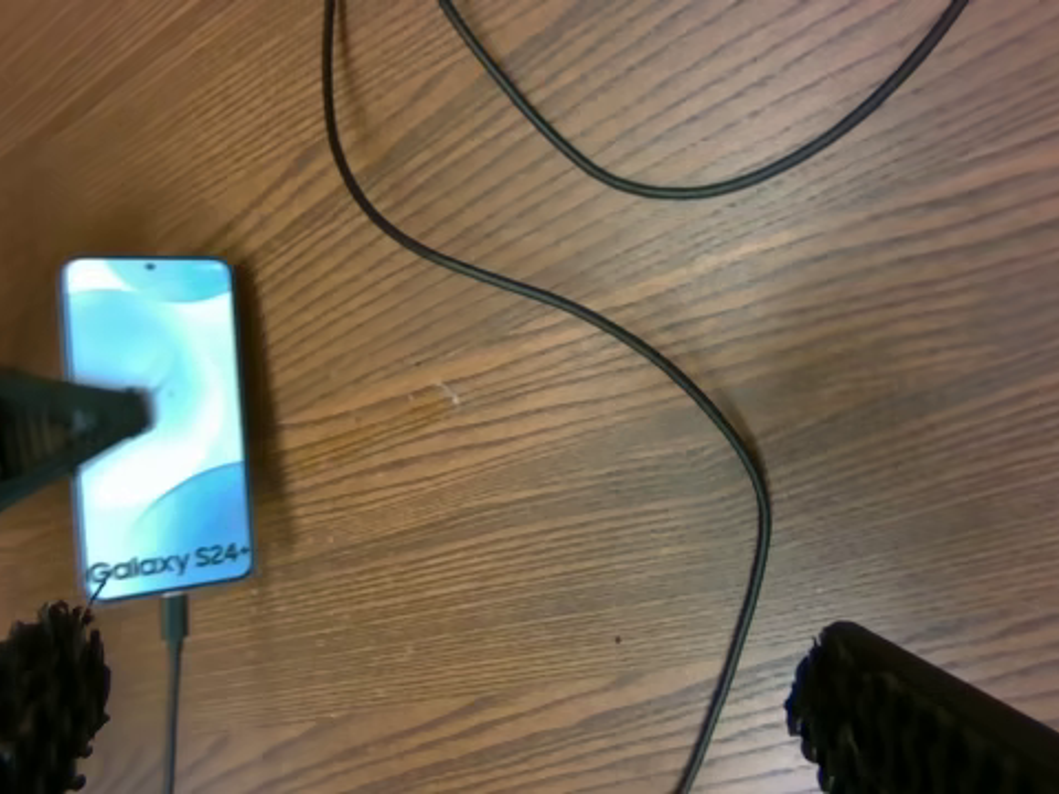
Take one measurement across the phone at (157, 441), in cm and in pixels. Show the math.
Real size ≈ 15.5 cm
Endpoints: (146, 259), (167, 591)
Size in the image = sqrt((167 - 146)^2 + (591 - 259)^2) = 333 px
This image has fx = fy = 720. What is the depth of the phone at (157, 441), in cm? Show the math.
Depth = focal length * real size / size in the image = 720 * 15.5 / 333 = 33.5 cm
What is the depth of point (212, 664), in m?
0.423
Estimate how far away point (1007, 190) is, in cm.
24.4
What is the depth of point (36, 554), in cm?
47.1
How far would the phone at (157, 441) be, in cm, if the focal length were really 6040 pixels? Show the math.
Depth = focal length * real size / size in the image = 6040 * 15.5 / 333 = 281.1 cm
